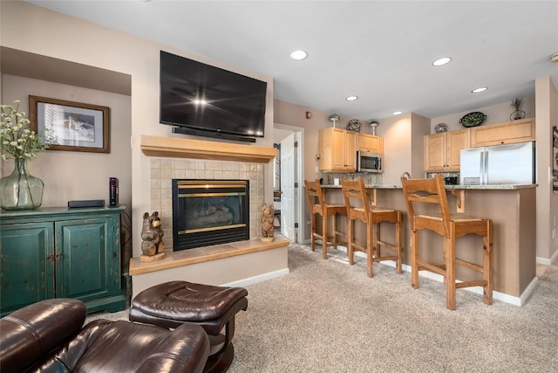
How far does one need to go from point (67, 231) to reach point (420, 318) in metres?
2.85

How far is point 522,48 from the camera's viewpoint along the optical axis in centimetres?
240

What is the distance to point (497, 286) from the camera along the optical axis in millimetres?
2117

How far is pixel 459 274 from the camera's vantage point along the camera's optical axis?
2.37 metres

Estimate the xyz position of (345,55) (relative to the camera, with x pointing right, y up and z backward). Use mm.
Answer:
(739, 1450, -2545)

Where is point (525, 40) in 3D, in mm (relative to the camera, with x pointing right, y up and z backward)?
(2429, 1436, -2264)

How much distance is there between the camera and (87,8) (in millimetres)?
1851

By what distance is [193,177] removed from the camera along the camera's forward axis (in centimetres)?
251

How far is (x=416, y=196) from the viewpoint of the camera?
7.08 ft

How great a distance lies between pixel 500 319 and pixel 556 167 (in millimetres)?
3010

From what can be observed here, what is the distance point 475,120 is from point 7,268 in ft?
21.0

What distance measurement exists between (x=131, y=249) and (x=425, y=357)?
2.78 meters

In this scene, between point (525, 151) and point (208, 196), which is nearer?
point (208, 196)

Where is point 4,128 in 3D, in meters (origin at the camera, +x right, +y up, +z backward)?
(-2.23, 0.47, -1.87)

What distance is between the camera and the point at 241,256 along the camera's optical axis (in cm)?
245

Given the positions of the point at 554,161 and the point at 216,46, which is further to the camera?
the point at 554,161

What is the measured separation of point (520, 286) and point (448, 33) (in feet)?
7.82

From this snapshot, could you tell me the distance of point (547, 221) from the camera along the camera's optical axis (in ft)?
10.0

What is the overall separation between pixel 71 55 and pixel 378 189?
3.55 meters

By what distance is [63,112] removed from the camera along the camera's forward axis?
7.32 ft

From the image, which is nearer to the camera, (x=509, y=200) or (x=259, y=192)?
(x=509, y=200)
